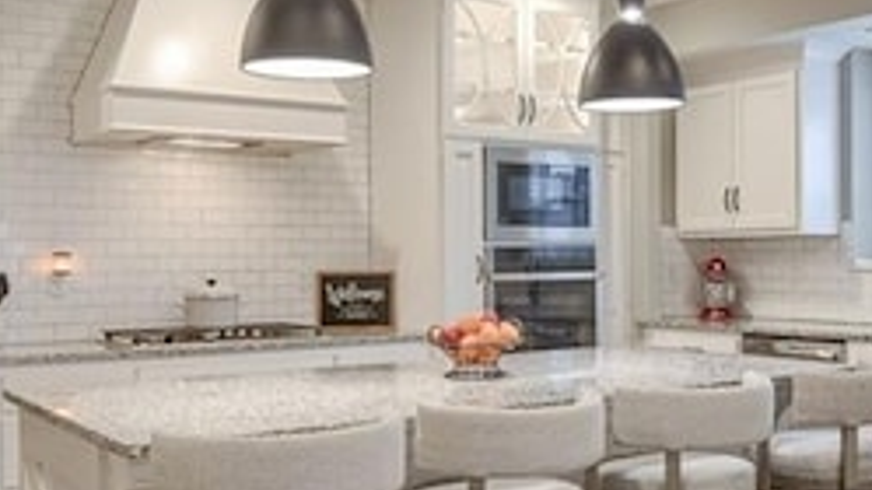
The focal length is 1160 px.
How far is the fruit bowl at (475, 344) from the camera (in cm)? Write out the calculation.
Edge pixels: (426, 339), (524, 339)
Real size ≈ 28.9 cm
Size in the image = 524 − 426 = 98 px
Distance = focal length × real size ÷ size in the image = 1160 × 28.9 ÷ 98 = 342.1 cm
